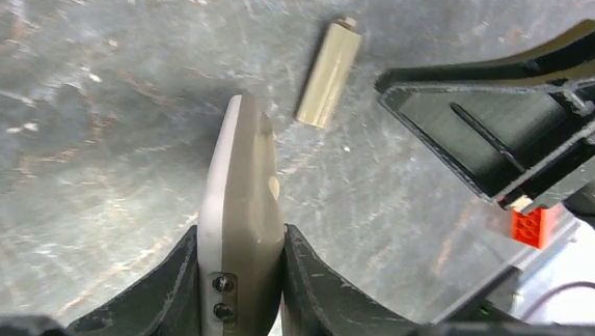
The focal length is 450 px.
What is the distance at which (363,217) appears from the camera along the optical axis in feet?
1.08

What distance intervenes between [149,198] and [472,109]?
0.551 feet

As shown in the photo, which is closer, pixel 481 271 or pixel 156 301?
pixel 156 301

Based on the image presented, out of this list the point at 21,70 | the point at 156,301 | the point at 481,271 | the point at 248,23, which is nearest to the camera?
the point at 156,301

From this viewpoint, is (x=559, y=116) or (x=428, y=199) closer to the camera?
(x=559, y=116)

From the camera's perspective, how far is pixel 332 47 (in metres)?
0.25

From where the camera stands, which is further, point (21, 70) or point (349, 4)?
point (349, 4)

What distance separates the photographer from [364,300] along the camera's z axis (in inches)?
3.47

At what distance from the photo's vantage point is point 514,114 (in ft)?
0.78

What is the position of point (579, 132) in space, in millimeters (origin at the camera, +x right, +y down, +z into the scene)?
(130, -16, 223)

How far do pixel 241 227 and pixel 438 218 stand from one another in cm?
33.5

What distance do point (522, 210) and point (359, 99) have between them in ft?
0.36

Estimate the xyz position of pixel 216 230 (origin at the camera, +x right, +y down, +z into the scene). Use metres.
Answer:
(-0.019, 0.015, 0.102)

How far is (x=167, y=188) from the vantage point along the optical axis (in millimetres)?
211

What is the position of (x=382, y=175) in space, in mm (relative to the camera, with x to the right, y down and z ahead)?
(60, 6, 329)

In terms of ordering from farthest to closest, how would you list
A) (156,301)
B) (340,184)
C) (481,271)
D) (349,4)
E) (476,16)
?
(481,271) → (476,16) → (340,184) → (349,4) → (156,301)

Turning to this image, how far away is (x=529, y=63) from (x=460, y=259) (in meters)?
0.25

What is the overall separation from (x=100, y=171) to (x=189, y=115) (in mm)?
48

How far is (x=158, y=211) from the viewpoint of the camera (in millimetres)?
210

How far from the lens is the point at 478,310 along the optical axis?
0.51 metres

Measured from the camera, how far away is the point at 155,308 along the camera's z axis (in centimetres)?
7.9

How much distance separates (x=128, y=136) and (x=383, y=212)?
21.2cm

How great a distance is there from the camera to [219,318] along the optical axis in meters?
0.11
